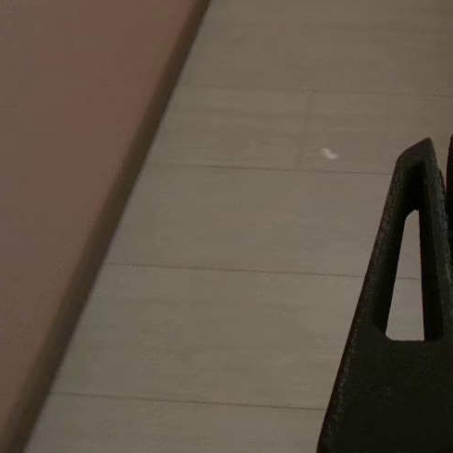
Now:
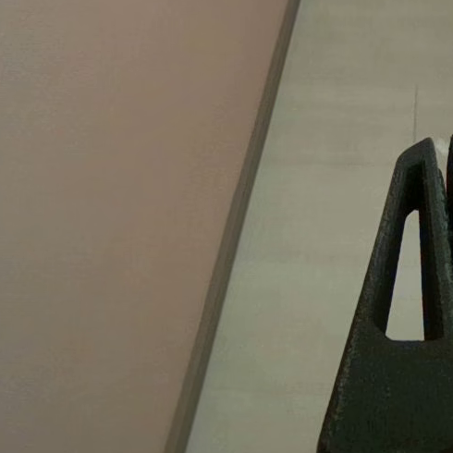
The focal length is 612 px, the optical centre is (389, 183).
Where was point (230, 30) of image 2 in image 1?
[97, 34]
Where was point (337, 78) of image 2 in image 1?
[237, 82]
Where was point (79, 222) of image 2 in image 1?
out of view
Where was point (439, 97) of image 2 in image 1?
[336, 102]
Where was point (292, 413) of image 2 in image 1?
[137, 422]
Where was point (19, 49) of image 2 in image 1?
out of view
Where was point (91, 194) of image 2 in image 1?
out of view
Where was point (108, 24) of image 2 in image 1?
out of view
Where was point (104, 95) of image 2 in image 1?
out of view
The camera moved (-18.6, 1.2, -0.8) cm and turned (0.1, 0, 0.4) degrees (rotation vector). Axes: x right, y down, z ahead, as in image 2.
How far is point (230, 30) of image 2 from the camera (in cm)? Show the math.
Same point in image 1: (97, 34)
Lens distortion: small
Without the rotation = (97, 34) rotated by (-0.1, 0, -0.4) degrees = (96, 37)
Shift in x = 96 − 230 = -134 px
Pixels from centre = 96 − 389 = -293 px
Depth = (focal length × move right − pixels from centre × move ahead) / shift = (612 × (-18.6) − (-293) × (-0.8)) / (-134) = (-11383.2 − 234.4) / (-134) = -11617.6 / (-134) = 86.7 cm
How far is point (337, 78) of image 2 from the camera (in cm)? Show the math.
Same point in image 1: (237, 82)
Lens distortion: small
Without the rotation = (237, 82) rotated by (-0.1, 0, -0.4) degrees = (236, 84)
Shift in x = 236 − 337 = -101 px
Pixels from centre = 236 − 389 = -153 px
Depth = (focal length × move right − pixels from centre × move ahead) / shift = (612 × (-18.6) − (-153) × (-0.8)) / (-101) = (-11383.2 − 122.4) / (-101) = -11505.6 / (-101) = 113.9 cm
